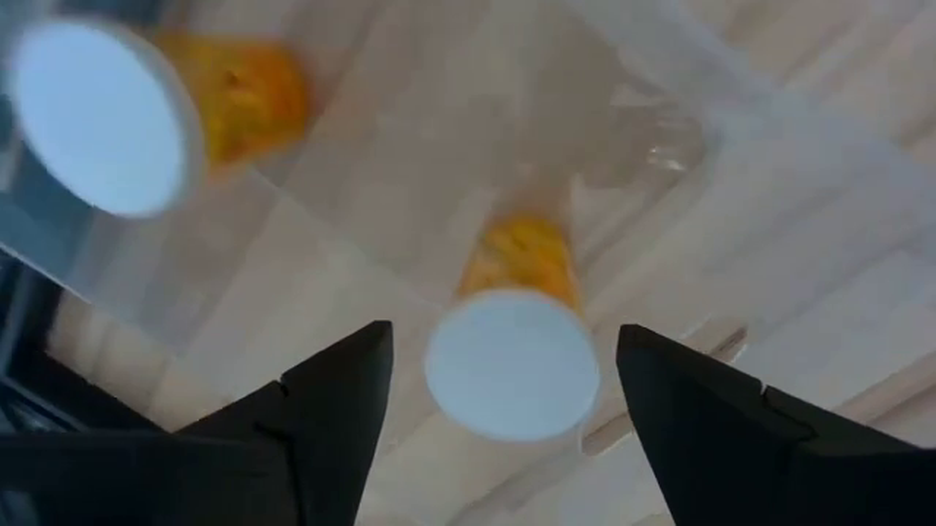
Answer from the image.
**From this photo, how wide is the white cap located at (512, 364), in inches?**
1.6 inches

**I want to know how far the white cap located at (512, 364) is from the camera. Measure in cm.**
10.8 centimeters

